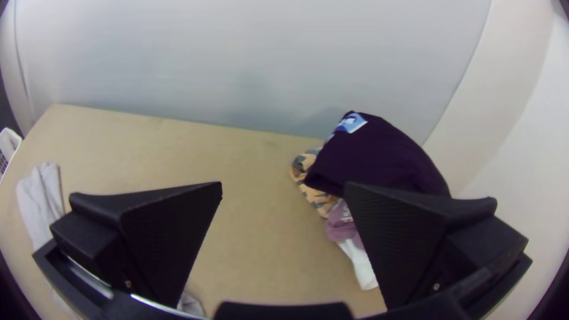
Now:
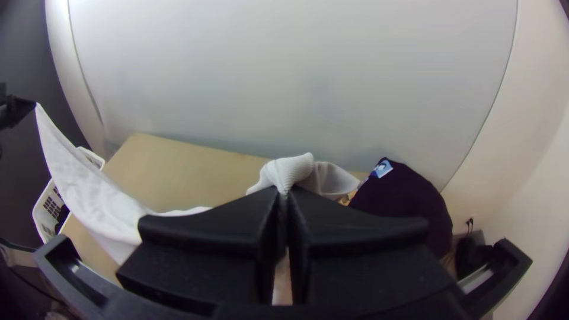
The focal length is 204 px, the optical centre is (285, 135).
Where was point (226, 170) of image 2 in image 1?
[139, 139]
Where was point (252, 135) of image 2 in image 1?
[174, 93]
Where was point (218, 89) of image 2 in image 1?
[137, 31]
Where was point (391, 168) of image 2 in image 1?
[364, 121]
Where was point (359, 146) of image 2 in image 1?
[311, 105]
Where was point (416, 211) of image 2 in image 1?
[416, 174]
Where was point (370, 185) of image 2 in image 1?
[339, 141]
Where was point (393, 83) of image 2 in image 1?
[357, 24]
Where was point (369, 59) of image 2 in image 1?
out of view
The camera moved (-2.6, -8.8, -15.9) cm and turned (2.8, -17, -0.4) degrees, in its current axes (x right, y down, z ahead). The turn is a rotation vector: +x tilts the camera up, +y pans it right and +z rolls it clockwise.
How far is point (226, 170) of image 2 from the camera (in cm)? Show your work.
In image 1: (139, 139)
Lens distortion: too large to triangulate
Depth ≈ 64.2 cm
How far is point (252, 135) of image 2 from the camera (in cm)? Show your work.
In image 1: (174, 93)
Lens distortion: too large to triangulate
Depth ≈ 69.9 cm
